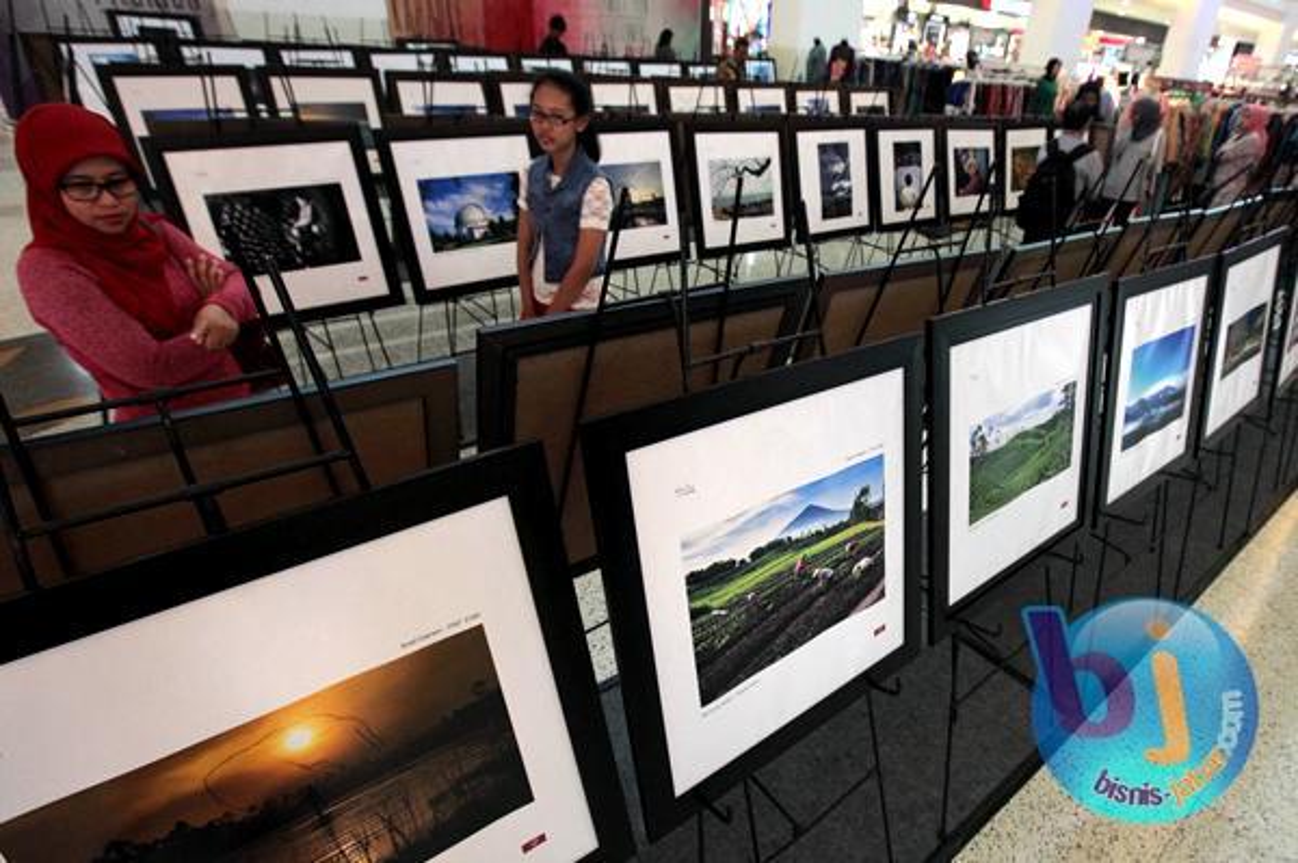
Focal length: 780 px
Which one is more distant from the lens: the person in background at column 120, row 269 or the photograph of green hill at column 784, row 574? Reply in plain English.
Probably the person in background.
From where this photo was taken, how far away is the black framed photograph at column 756, row 563, in mm? Reply in plain English.
Looks like 1067 millimetres.
